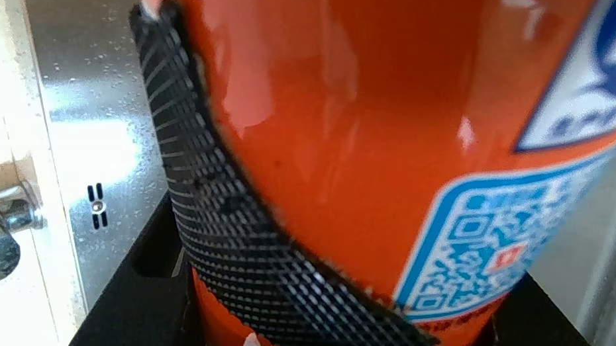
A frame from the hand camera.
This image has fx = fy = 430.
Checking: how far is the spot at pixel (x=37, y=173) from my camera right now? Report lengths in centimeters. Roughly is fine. 36 cm
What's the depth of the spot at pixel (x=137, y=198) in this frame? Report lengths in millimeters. 425 mm
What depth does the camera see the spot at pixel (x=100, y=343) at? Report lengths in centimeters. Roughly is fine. 7 cm
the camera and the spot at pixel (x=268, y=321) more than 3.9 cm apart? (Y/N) Y
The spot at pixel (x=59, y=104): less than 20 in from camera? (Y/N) Y
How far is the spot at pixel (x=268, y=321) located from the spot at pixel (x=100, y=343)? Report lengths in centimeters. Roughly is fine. 3 cm
